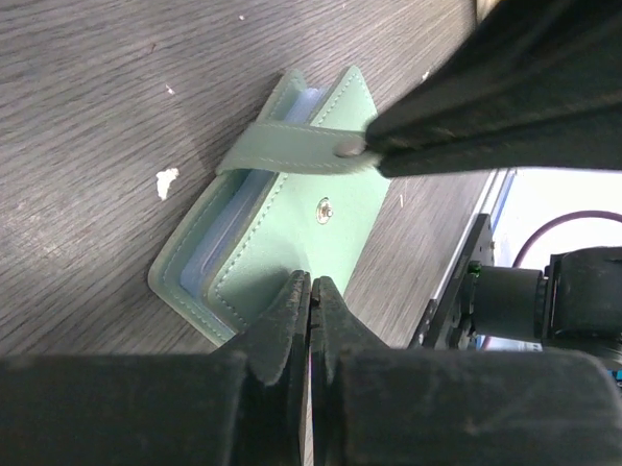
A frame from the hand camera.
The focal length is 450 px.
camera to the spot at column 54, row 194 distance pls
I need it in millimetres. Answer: I'd estimate 108 mm.
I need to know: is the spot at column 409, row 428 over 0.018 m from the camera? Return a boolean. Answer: True
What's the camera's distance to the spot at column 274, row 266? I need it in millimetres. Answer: Around 140 mm.
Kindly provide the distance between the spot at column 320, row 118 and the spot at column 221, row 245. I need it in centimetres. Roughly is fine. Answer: Straight line: 6 cm.
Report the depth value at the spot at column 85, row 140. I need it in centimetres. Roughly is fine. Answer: About 11 cm.
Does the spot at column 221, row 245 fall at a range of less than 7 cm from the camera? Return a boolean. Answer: False
